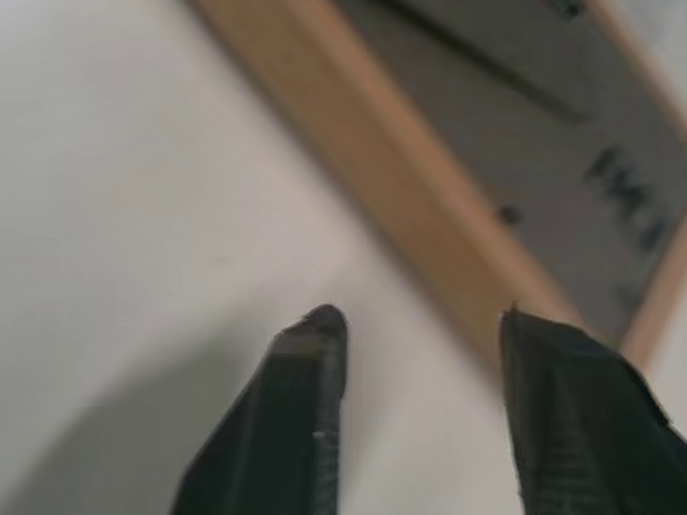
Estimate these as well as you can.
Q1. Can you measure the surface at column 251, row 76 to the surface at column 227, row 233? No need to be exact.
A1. I get 4 cm.

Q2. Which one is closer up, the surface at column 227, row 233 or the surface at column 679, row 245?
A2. The surface at column 227, row 233 is closer.

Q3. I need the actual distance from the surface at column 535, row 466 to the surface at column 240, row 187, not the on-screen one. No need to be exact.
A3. They're about 8 cm apart.

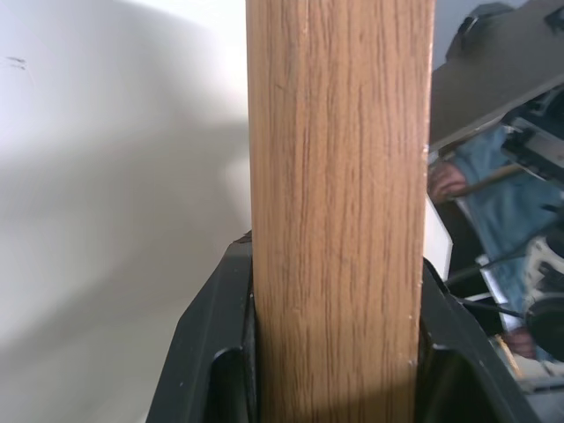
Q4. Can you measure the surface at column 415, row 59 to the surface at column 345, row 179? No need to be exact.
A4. I get 2 cm.

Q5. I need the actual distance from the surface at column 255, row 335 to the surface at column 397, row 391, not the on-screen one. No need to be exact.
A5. They're about 3 cm apart.

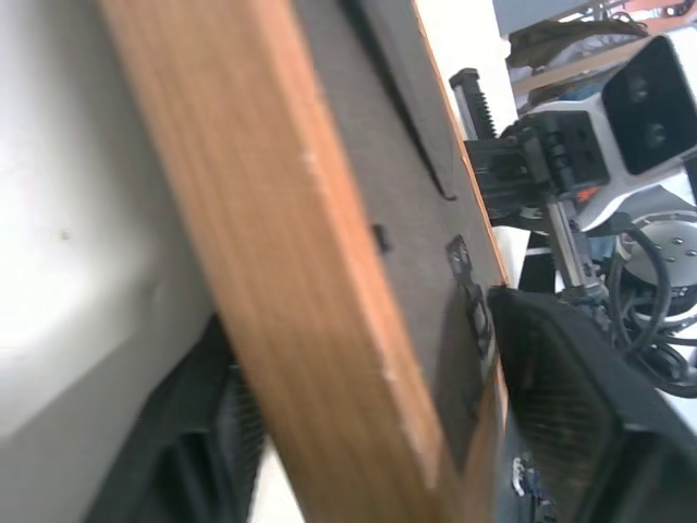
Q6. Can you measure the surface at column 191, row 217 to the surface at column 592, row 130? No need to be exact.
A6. I get 18 cm.

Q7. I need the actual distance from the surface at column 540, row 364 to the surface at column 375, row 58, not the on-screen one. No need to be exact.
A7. They're about 7 cm apart.

